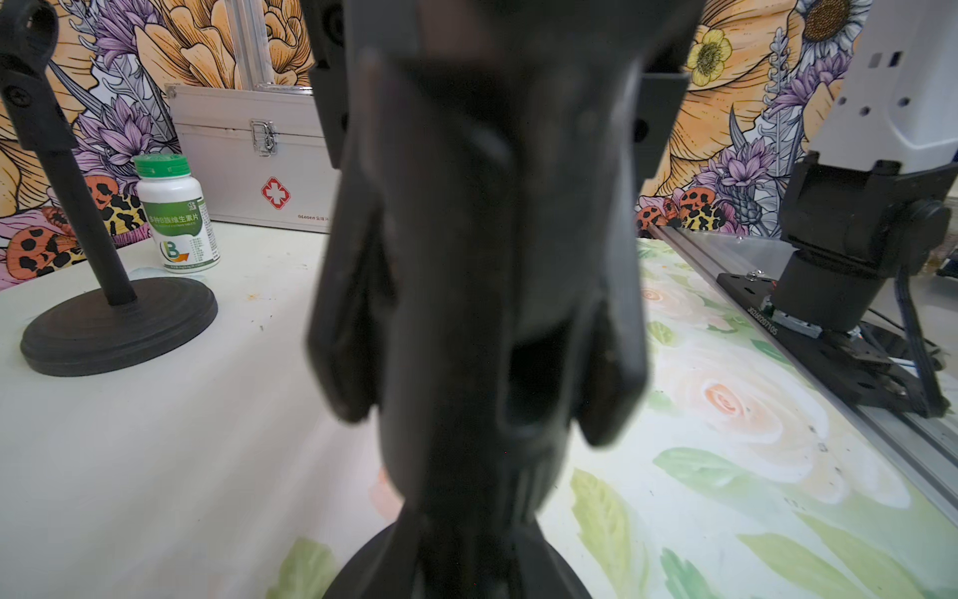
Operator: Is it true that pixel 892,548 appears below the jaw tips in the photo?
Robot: Yes.
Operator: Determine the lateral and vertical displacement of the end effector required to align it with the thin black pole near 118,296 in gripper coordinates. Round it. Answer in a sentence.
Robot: In the gripper frame, pointing the fingers straight at the thin black pole near 118,296 calls for a shift of 28 cm to the left and 4 cm down.
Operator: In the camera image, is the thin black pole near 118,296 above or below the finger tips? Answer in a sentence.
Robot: The thin black pole near 118,296 appears above the finger tips in the camera image.
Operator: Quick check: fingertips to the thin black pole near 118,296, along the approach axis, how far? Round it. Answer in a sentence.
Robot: The thin black pole near 118,296 lies ahead of the gripper tips, along the gripper axis, by 18 cm.
